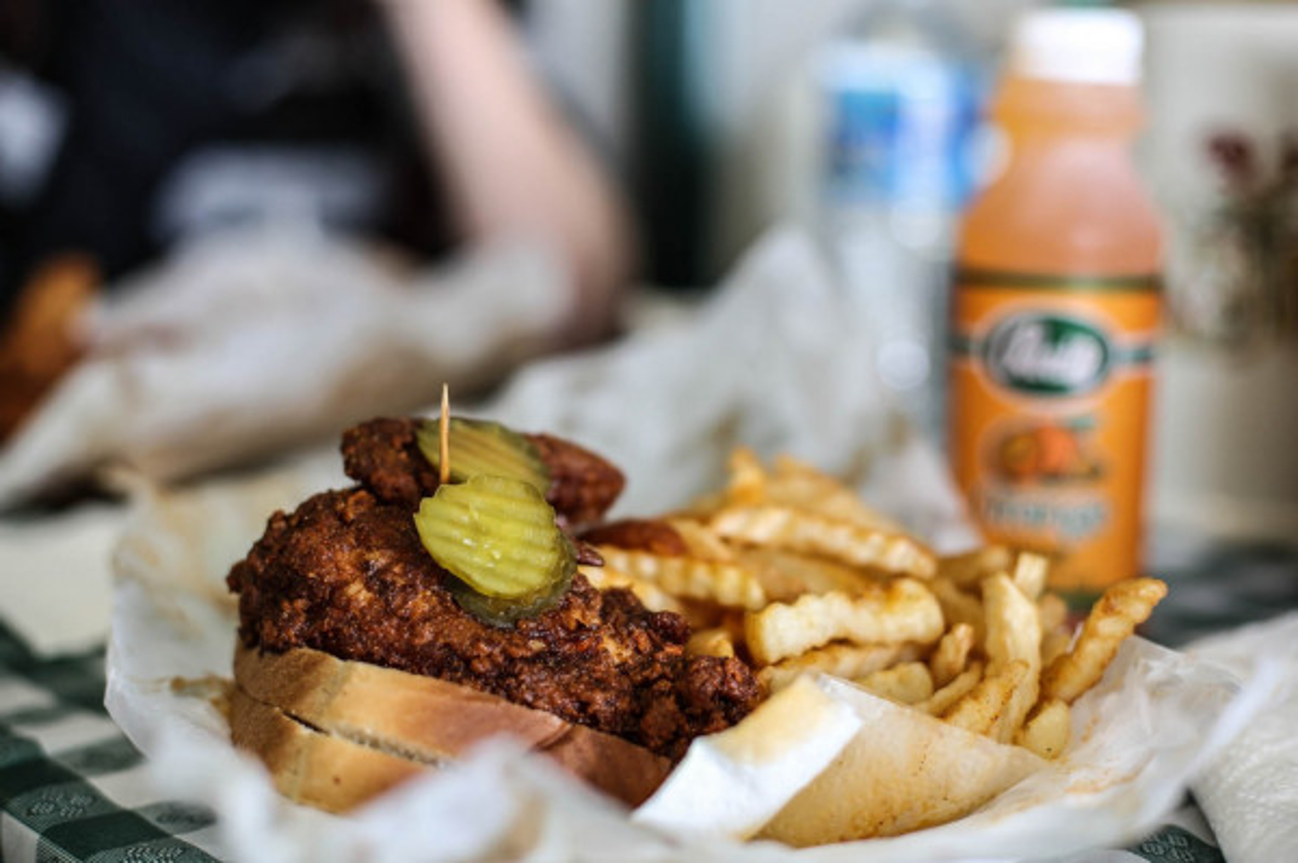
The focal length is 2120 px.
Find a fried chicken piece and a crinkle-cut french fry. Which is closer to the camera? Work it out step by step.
Fried chicken piece: at (427, 630), depth: about 52.9 cm
Crinkle-cut french fry: at (825, 539), depth: about 61.0 cm
Comparison: 52.9 < 61.0
Closer: fried chicken piece
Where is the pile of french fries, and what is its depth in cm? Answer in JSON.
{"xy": [877, 606], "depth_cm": 56.1}
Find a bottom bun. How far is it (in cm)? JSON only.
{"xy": [399, 729], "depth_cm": 51.2}
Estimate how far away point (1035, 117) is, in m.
0.74
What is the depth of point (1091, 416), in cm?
71.9
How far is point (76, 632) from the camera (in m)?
0.72
